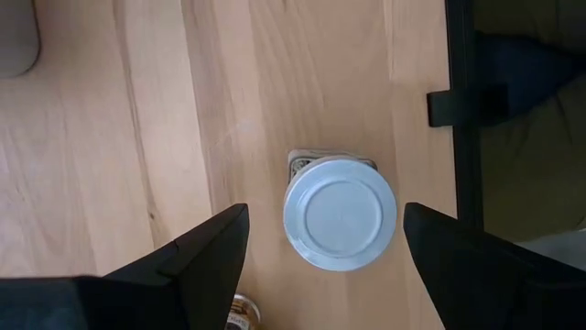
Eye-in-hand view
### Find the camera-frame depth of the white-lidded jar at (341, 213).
The distance from the camera to the white-lidded jar at (341, 213) is 11.5 centimetres.

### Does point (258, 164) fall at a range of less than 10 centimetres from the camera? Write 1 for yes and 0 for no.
0

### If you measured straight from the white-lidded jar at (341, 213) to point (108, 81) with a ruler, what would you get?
In the real scene, the white-lidded jar at (341, 213) and point (108, 81) are separated by 19.1 centimetres, point to point.

